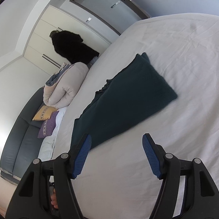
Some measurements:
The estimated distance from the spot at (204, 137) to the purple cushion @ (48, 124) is 141.8 cm.
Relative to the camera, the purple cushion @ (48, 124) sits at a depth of 116.2 cm.
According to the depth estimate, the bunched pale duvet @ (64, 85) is 109.4 cm from the camera.
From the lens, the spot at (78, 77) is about 120.1 cm away.
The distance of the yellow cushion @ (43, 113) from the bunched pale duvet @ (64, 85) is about 58.7 cm.
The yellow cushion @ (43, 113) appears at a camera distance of 129.9 cm.
